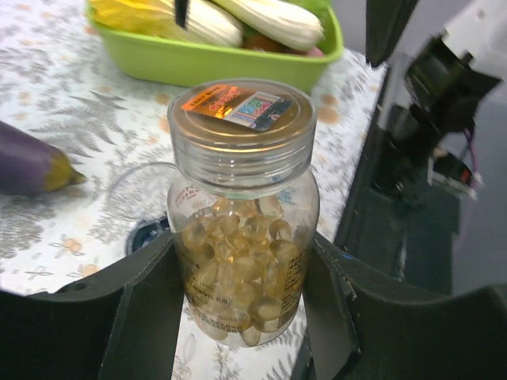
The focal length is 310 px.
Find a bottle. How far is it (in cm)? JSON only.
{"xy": [243, 195], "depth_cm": 7.7}
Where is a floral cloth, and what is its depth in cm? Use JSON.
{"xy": [66, 95], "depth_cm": 40.9}
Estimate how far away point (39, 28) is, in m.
0.489
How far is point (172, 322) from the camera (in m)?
0.113
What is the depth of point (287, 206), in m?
0.083
